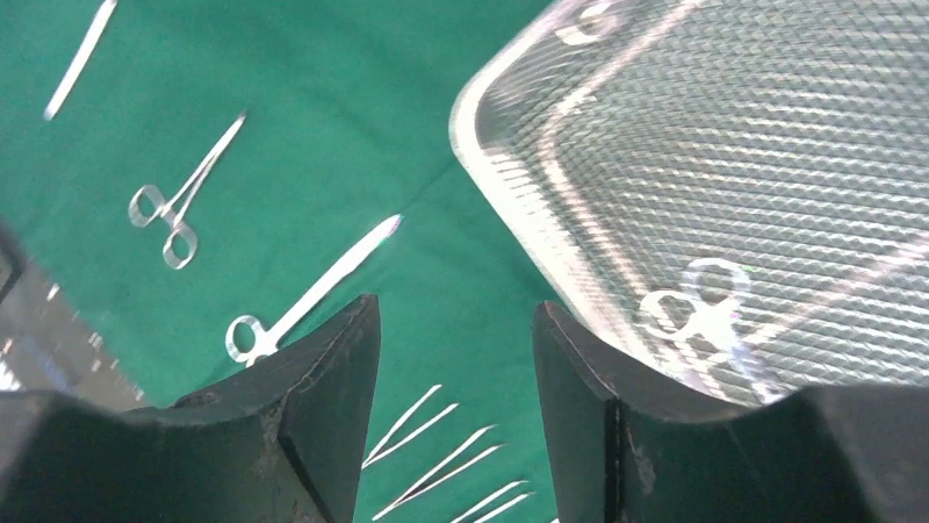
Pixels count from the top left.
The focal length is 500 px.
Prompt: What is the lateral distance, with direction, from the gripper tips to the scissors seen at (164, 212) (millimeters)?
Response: 214 mm left

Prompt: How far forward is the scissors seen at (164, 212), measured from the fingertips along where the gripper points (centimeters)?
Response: about 17.2 cm

